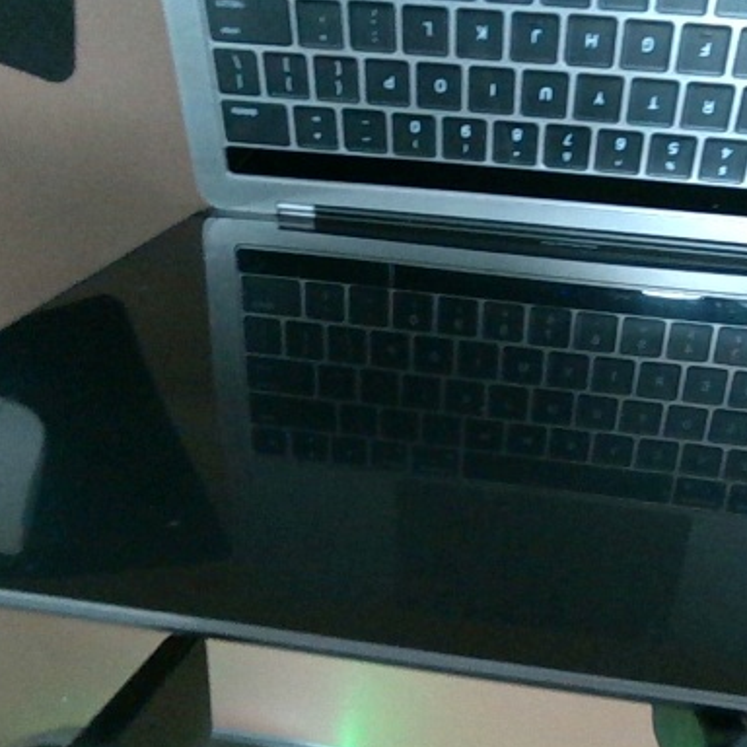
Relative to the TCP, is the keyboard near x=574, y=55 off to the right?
yes
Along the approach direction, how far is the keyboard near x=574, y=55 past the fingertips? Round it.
11 cm
